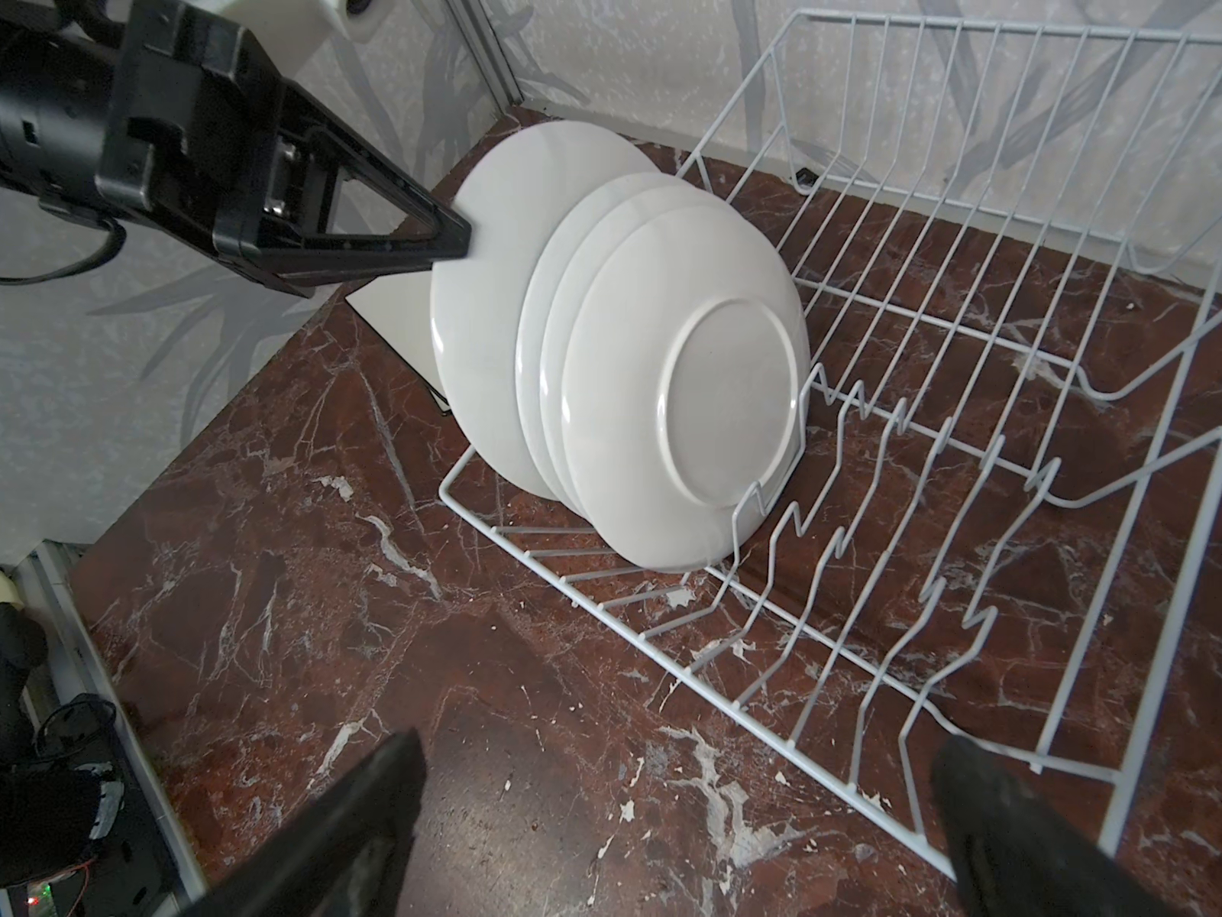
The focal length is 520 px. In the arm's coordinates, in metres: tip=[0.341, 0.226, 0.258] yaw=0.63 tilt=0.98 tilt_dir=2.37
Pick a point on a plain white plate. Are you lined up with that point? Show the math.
Plain white plate: pixel (548, 163)
Going straight down, the gripper lands at: (768, 757)
Error right in the picture: about -0.070 m
Error up in the picture: about 0.248 m
Picture right, in the arm's axes = (cos(yaw), sin(yaw)) = (cos(0.63), sin(0.63)) = (0.808, 0.589)
Picture up, in the arm's axes = (-sin(yaw), cos(yaw)) = (-0.589, 0.808)
Move = error right * picture right + error up * picture up = -0.070 * (0.808, 0.589) + 0.248 * (-0.589, 0.808) = (-0.203, 0.159) m
New position = tip + move = (0.341, 0.226) + (-0.203, 0.159) = (0.138, 0.385) m
Length of the move = sqrt((-0.203)^2 + 0.159^2) = 0.258 m
Lined up (within 0.02 m)? 0.258 >= 0.02, so no
